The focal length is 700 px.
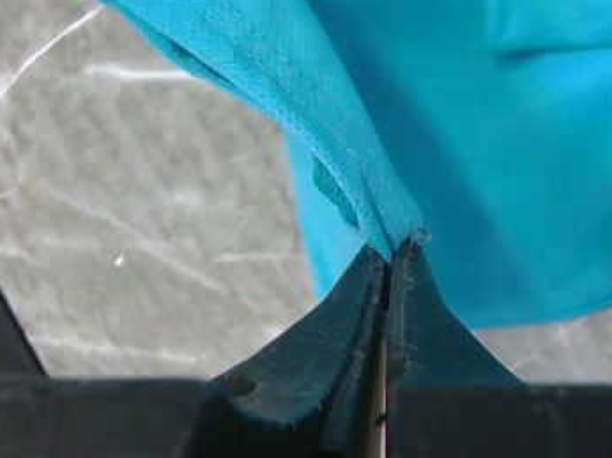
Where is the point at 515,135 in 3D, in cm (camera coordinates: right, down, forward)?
(6.9, -3.1, 22.2)

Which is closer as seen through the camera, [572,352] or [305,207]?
[572,352]

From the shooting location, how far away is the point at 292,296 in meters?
0.29

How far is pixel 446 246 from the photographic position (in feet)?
0.80

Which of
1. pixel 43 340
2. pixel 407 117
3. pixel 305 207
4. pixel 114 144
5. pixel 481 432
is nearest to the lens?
pixel 481 432

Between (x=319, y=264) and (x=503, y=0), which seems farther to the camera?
(x=319, y=264)

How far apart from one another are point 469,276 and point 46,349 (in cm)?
21.8

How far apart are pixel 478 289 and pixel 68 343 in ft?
0.67

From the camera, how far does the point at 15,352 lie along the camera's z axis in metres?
0.37

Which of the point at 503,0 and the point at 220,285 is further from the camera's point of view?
the point at 220,285

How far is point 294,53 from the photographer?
162mm

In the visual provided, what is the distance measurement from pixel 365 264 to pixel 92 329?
24.3cm

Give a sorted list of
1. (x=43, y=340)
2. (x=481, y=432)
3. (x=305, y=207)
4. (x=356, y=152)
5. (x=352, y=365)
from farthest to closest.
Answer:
1. (x=43, y=340)
2. (x=305, y=207)
3. (x=356, y=152)
4. (x=352, y=365)
5. (x=481, y=432)

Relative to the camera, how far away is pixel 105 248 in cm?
32.5

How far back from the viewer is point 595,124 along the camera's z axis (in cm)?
21.1

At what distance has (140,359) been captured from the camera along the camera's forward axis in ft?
1.11

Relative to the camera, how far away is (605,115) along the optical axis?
0.684 feet

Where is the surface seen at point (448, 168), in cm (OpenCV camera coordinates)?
(4.9, -2.0, 23.3)

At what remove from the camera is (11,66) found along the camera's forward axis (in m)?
0.31

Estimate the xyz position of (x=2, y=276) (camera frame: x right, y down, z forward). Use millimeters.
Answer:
(-141, 22, 357)

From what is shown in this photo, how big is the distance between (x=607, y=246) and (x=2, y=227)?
10.60 inches

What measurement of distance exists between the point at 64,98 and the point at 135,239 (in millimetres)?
66

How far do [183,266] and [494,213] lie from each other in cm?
14.0
